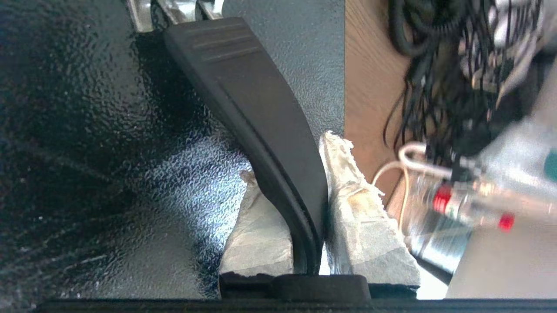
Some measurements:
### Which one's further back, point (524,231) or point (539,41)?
point (539,41)

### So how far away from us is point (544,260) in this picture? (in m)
0.651 metres

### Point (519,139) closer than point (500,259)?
yes

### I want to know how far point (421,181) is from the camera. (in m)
0.793 metres

